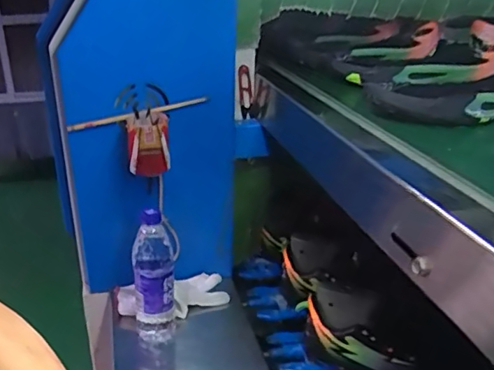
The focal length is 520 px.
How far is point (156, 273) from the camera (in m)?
0.804
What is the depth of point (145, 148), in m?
0.806
